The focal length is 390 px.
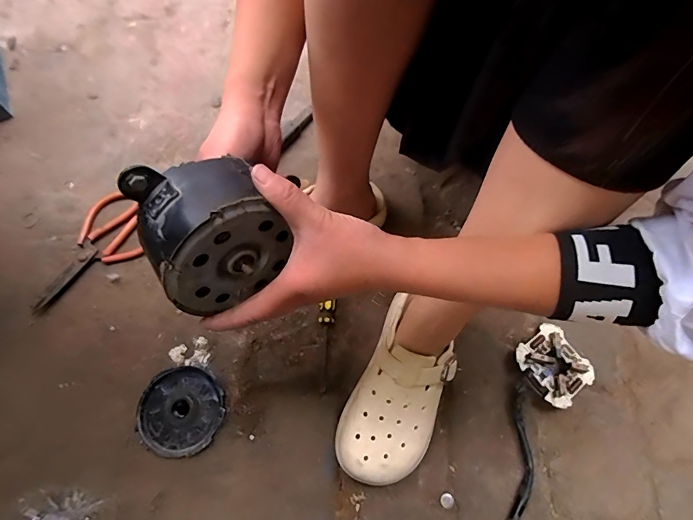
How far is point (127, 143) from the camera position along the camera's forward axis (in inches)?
24.67

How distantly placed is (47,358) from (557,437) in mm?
665

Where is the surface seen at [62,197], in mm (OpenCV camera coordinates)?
(-430, -95, 596)

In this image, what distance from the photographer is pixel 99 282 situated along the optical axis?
55.0cm

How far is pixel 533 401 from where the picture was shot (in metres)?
0.499

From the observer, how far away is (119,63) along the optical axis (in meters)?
0.691

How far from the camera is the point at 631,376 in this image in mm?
514

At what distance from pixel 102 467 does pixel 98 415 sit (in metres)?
0.061

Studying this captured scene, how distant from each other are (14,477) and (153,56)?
0.661m

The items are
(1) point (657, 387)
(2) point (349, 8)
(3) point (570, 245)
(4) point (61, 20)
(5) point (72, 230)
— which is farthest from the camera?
(4) point (61, 20)

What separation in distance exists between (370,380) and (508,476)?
0.670ft

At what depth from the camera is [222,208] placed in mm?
247

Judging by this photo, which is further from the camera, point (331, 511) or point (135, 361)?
point (135, 361)

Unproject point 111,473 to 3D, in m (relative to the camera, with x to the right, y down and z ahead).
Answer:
(-0.277, 0.252, 0.466)

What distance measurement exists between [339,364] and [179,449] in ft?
0.707

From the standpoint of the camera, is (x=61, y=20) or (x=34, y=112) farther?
(x=61, y=20)

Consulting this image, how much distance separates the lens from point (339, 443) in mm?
453

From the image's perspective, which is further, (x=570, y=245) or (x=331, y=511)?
(x=331, y=511)

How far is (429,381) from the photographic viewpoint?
44.1 cm

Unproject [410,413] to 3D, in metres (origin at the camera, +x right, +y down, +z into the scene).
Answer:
(0.074, 0.174, 0.441)

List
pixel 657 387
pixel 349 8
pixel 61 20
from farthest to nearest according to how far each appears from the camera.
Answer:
1. pixel 61 20
2. pixel 657 387
3. pixel 349 8

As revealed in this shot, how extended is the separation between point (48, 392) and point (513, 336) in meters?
0.614

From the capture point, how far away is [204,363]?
1.681 ft
